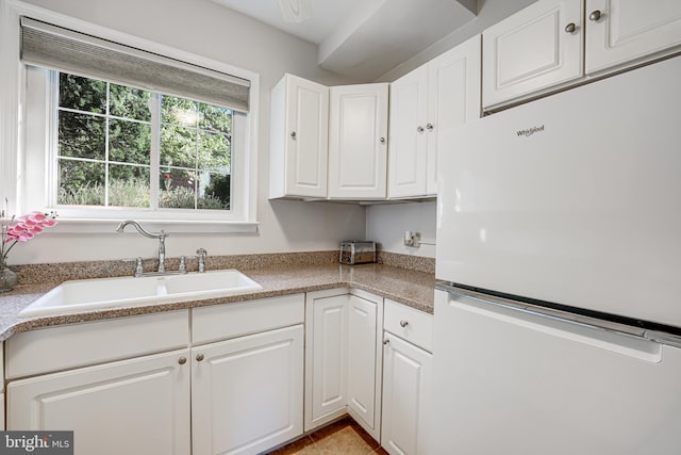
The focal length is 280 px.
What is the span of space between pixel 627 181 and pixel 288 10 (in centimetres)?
105

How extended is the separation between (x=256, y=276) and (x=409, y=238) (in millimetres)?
1054

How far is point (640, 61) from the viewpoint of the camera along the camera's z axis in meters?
0.88

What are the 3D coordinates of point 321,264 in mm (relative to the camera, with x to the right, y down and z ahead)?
(-141, 283, 2129)

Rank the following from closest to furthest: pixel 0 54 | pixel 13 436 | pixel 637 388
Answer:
pixel 637 388
pixel 13 436
pixel 0 54

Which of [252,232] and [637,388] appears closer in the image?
[637,388]

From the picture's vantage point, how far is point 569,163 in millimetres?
711

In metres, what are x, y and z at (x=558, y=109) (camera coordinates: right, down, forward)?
(0.57, -0.31, 0.74)

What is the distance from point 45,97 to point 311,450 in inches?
87.7

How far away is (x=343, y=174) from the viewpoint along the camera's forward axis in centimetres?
186

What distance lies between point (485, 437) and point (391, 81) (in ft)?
7.46

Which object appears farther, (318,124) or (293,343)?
(318,124)

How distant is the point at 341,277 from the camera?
164 centimetres

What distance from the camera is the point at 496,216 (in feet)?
2.83

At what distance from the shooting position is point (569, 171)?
71cm

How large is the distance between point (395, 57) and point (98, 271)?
2.27 metres

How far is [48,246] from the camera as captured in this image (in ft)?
4.46

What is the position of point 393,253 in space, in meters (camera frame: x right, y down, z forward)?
(0.40, 0.20, 2.15)

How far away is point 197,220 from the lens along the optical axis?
1768 millimetres

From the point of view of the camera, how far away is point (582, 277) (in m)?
0.69

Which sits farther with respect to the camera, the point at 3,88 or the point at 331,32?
the point at 331,32

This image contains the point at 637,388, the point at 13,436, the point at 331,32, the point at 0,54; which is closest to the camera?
the point at 637,388

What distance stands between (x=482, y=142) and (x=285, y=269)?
1419mm
